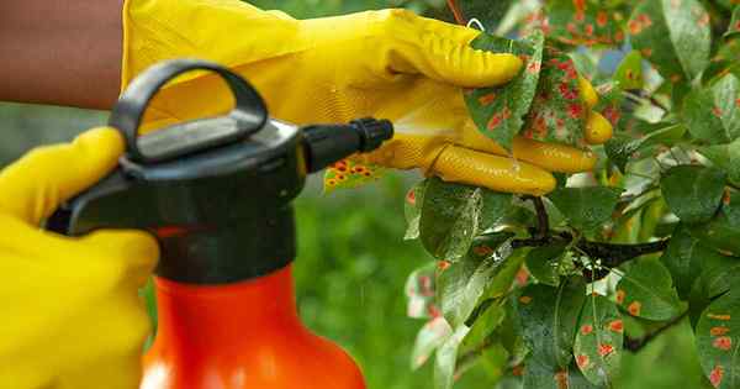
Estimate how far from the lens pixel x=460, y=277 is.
95.0cm
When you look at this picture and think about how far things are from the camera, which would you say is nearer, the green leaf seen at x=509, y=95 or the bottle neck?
The bottle neck
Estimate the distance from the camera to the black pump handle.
73.3cm
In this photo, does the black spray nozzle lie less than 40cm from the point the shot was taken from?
Nope
